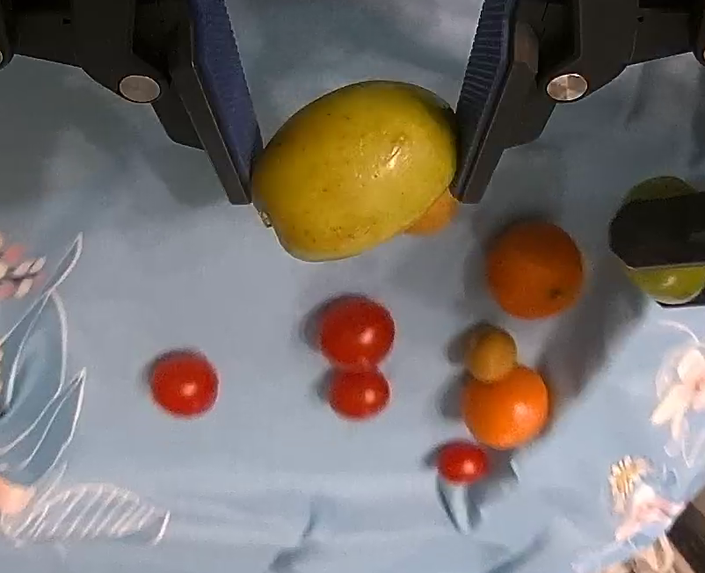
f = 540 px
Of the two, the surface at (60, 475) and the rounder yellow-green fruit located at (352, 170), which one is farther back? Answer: the surface at (60, 475)
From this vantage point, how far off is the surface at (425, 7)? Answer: Somewhere near 0.148 metres.
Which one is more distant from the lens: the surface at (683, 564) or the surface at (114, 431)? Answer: I'd go with the surface at (683, 564).
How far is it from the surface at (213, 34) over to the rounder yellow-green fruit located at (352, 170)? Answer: The distance is about 0.036 metres.
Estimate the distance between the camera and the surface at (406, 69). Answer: Depth: 0.168 metres.
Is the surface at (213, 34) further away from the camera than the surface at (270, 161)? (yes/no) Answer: No
